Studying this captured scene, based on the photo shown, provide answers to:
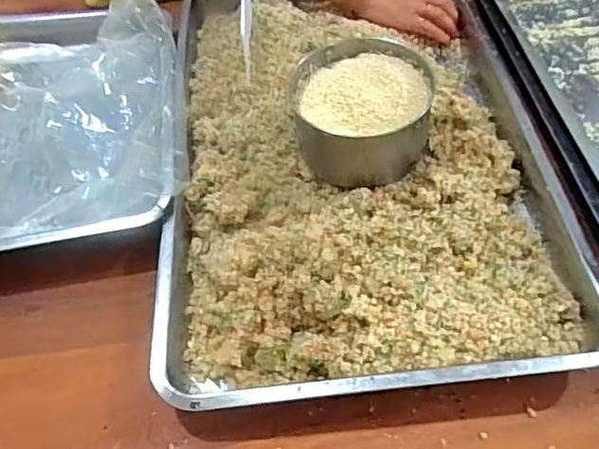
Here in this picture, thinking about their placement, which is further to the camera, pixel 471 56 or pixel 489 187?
pixel 471 56

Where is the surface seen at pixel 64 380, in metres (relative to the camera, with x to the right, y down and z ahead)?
(-0.208, 0.138, 0.498)

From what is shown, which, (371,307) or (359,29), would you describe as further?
(359,29)

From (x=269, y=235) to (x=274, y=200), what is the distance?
2.41 inches

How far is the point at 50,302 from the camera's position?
21.38 inches

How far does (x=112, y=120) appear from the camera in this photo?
2.091 ft

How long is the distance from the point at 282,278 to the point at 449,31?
450mm

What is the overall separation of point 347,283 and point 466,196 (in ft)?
0.518

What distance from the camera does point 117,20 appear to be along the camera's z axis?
689 mm

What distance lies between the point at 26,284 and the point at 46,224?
0.095 metres

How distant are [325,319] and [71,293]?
25.5 centimetres

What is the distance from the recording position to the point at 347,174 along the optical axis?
54.3cm

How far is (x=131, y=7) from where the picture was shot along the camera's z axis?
685mm

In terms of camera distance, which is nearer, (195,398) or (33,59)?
(195,398)

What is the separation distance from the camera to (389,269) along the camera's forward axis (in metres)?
0.491

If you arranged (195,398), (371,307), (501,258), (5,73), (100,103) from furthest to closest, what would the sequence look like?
(5,73) → (100,103) → (501,258) → (371,307) → (195,398)

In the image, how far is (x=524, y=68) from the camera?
63.9 cm

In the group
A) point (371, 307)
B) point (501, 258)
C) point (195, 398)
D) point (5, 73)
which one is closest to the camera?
point (195, 398)

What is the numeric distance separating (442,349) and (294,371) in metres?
0.126

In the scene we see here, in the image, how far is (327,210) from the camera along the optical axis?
54.1 cm

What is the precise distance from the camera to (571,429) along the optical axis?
1.481ft

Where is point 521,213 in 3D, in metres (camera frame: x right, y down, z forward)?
(0.233, -0.011, 0.576)

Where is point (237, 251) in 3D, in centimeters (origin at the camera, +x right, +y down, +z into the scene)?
(-5.6, 2.5, 50.7)
